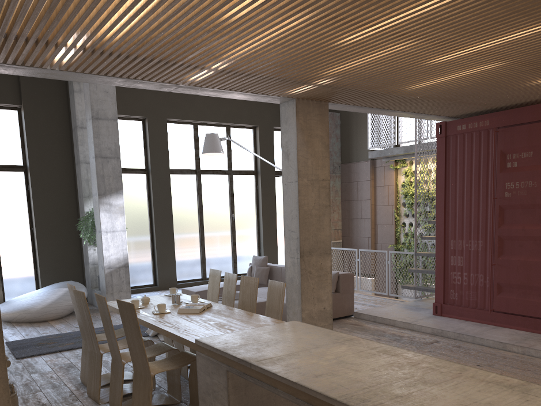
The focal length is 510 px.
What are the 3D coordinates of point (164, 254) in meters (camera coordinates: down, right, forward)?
(1.30, -2.69, 12.83)

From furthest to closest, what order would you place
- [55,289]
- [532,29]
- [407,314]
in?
[55,289] → [407,314] → [532,29]

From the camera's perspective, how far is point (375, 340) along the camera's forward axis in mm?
7088

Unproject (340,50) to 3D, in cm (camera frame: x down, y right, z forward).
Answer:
(-129, 60, 458)

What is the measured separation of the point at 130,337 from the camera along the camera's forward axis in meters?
4.39

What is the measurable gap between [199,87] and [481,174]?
14.4 ft

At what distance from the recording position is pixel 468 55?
4852 millimetres

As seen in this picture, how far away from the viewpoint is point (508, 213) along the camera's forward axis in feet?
23.6

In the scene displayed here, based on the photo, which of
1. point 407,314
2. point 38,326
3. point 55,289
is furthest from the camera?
point 55,289

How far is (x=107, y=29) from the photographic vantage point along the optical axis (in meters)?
3.91

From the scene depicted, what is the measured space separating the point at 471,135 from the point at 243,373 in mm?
5842

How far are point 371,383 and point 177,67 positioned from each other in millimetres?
3464

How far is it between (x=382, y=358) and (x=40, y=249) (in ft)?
31.4

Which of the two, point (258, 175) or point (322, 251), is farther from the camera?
point (258, 175)

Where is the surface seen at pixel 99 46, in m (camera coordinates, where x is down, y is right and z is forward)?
(-1.23, -1.36, 4.29)

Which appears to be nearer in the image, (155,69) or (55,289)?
(155,69)

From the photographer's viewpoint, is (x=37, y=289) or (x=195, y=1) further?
(x=37, y=289)

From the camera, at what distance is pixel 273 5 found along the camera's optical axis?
356 cm

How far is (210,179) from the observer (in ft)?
45.6

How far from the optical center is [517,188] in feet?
23.2

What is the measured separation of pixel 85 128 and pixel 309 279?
6.89 m

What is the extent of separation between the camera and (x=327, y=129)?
6667mm

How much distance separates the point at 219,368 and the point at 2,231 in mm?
8980
